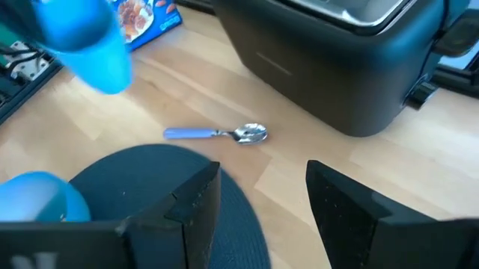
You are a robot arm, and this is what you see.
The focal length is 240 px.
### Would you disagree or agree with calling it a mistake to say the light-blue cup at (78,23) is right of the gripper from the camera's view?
agree

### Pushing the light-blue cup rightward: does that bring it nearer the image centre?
yes

